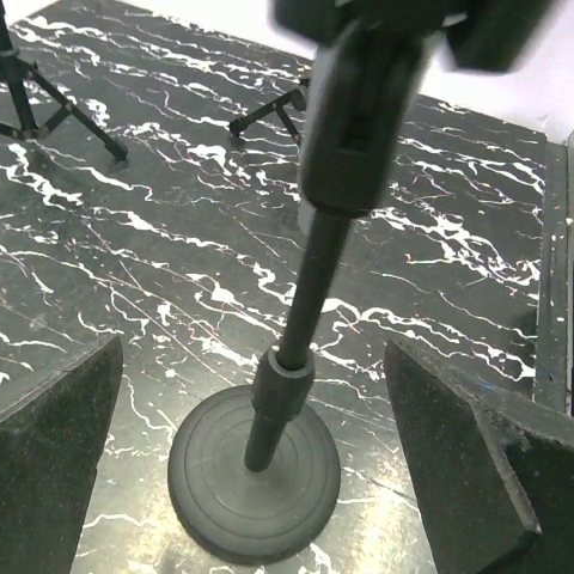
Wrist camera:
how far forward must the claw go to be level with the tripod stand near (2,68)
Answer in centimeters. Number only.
31.5
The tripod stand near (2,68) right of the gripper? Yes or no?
No
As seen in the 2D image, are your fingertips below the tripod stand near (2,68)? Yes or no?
Yes
